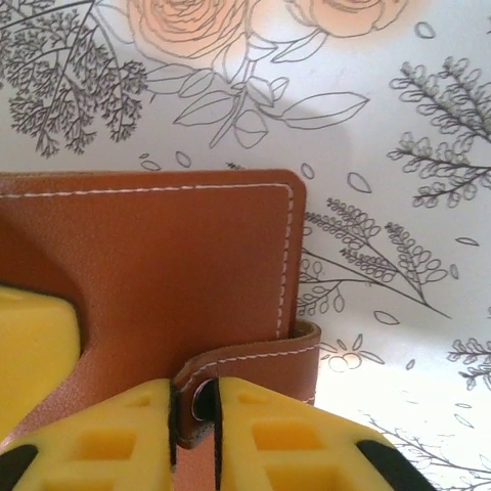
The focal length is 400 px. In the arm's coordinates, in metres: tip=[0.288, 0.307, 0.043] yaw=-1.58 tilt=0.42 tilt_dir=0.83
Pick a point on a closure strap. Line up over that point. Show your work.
Closure strap: pixel (254, 362)
Spot straight below the gripper: (195, 397)
Error right in the image ≈ 0.013 m
Error up in the image ≈ 0.006 m
Image right, in the arm's axes = (cos(yaw), sin(yaw)) = (cos(-1.58), sin(-1.58)) = (-0.009, -1.000)
Image up, in the arm's axes = (-sin(yaw), cos(yaw)) = (1.000, -0.009)
Move = error right · image right + error up · image up = 0.013 · (-0.009, -1.000) + 0.006 · (1.000, -0.009) = (0.006, -0.013) m
New position = tip + move = (0.288, 0.307) + (0.006, -0.013) = (0.294, 0.294) m
Length of the move = √(0.006² + (-0.013)²) = 0.014 m
Lined up before moving (within 0.02 m)? 0.014 < 0.02, so yes
